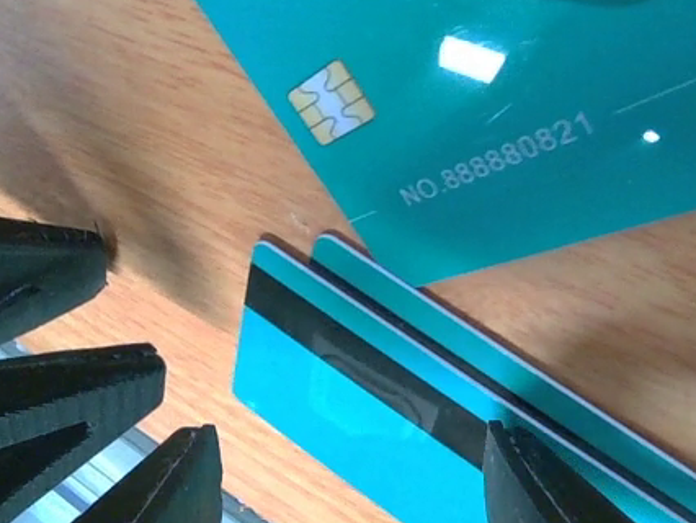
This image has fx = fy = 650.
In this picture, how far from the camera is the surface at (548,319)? about 3.3 inches
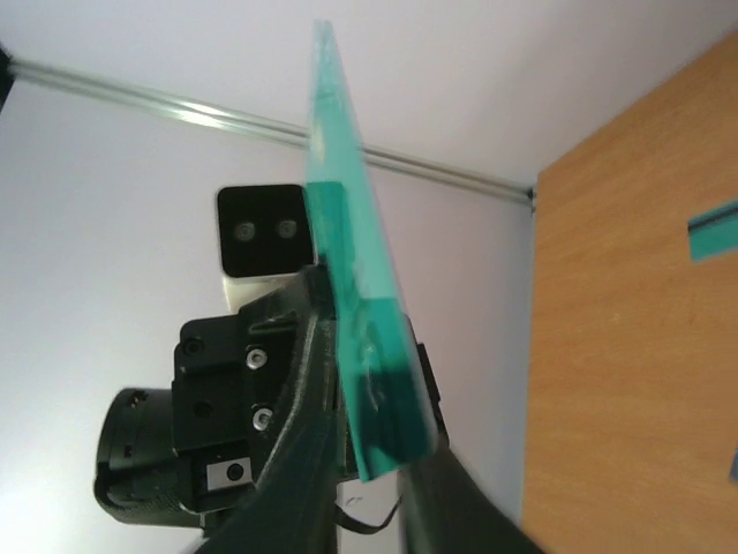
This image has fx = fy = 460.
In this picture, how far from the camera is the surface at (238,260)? about 7.7 inches
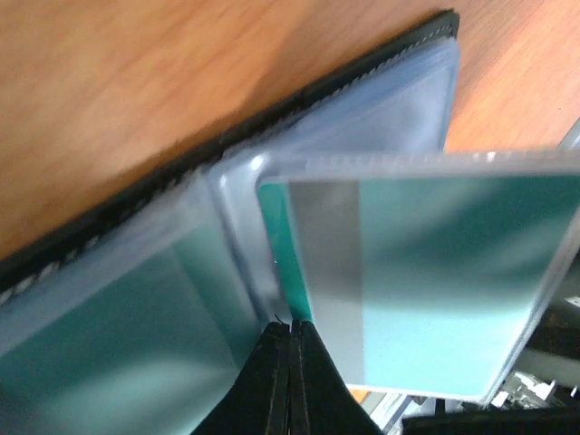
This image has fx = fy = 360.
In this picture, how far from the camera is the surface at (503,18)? about 4.5 inches
